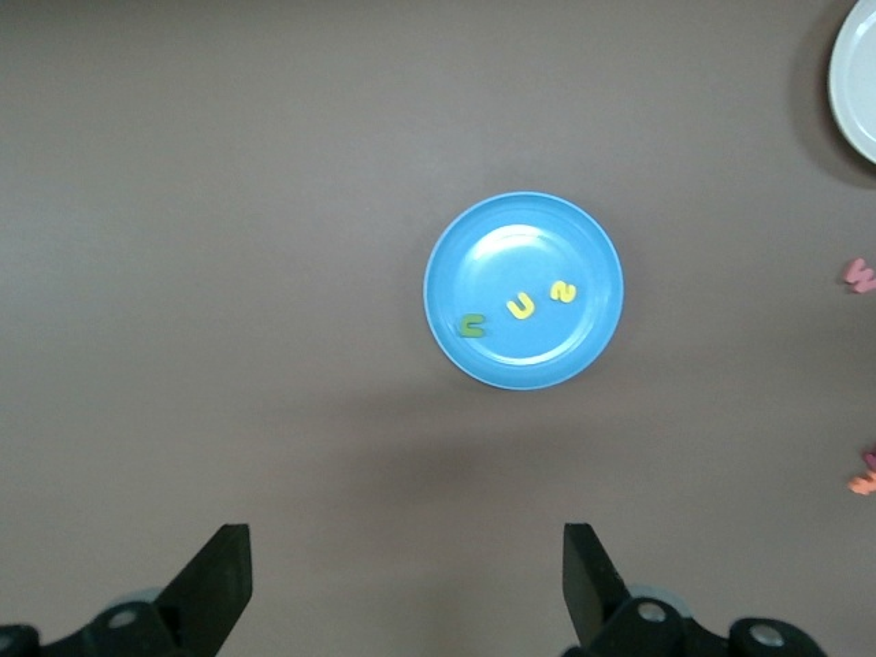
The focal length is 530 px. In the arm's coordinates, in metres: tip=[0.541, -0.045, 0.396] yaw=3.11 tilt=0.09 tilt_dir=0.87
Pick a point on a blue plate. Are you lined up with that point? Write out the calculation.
Blue plate: pixel (524, 277)
Where the gripper would land: (453, 335)
Offset right in the image ≈ 0.073 m
Offset up in the image ≈ 0.058 m
Image right, in the arm's axes = (cos(yaw), sin(yaw)) = (cos(3.11), sin(3.11)) = (-1.000, 0.032)
Image up, in the arm's axes = (-sin(yaw), cos(yaw)) = (-0.032, -1.000)
Move = offset right · image right + offset up · image up = 0.073 · (-1.000, 0.032) + 0.058 · (-0.032, -1.000) = (-0.075, -0.056) m
New position = tip + move = (0.541, -0.045) + (-0.075, -0.056) = (0.466, -0.101) m
Distance to move = √((-0.075)² + (-0.056)²) = 0.094 m
Lined up (within 0.02 m)? 0.094 ≥ 0.02, so no
